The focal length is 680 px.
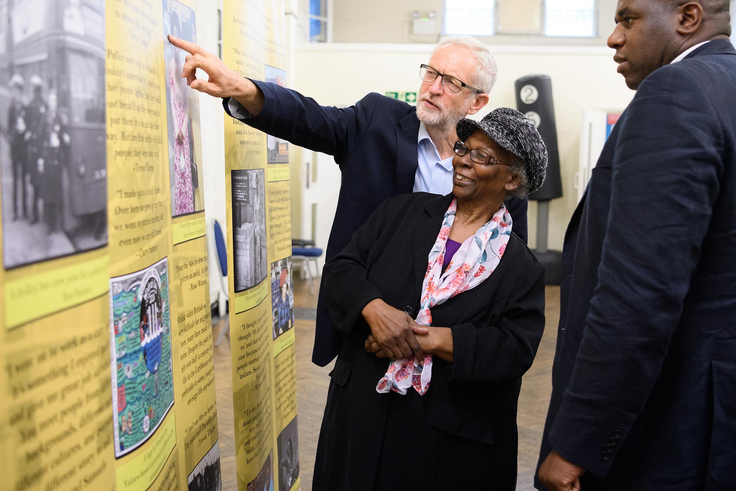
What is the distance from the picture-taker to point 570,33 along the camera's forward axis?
39.6 feet

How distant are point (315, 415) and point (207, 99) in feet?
10.4

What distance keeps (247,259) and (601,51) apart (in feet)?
28.6

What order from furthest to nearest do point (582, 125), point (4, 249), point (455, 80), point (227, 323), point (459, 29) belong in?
point (459, 29) → point (582, 125) → point (227, 323) → point (455, 80) → point (4, 249)

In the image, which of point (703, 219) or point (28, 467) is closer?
point (28, 467)

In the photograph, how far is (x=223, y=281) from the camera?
6.45 m

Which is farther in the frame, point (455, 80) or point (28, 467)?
point (455, 80)

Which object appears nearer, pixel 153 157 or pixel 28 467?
pixel 28 467

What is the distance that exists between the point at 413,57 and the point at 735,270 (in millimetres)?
8763

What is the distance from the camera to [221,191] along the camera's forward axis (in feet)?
21.5

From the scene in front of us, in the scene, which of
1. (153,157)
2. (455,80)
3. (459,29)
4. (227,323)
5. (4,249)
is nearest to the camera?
(4,249)

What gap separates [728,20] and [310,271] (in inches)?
276

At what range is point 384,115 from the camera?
2.21 m

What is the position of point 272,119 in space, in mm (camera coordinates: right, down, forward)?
(-265, -351, 1882)

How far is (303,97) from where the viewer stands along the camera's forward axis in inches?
82.3

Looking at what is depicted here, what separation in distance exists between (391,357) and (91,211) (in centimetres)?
86

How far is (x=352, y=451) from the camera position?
5.86 ft

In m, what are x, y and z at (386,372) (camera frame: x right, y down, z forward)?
(0.05, 0.33, 1.75)

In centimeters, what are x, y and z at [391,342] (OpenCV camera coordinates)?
(6, 24, 167)

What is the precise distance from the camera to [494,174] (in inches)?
72.4

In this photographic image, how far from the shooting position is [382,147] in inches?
86.2

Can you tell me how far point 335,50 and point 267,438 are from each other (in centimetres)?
799

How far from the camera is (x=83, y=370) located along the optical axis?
42.3 inches
